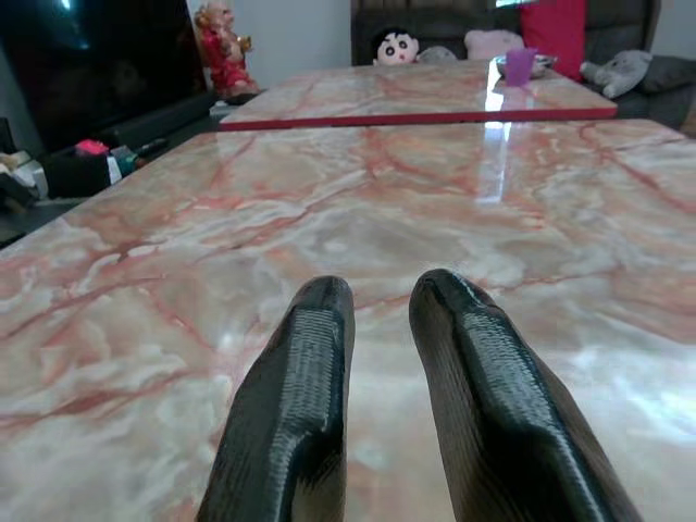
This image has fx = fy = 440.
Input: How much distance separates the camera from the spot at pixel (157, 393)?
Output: 276 millimeters
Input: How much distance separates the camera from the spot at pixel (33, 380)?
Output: 294 millimeters
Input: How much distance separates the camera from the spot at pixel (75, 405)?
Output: 271 millimeters
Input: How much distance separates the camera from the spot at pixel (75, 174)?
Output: 1024 millimeters
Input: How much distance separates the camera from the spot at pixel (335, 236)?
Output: 447 millimeters
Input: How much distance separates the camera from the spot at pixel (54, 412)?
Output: 267 millimeters
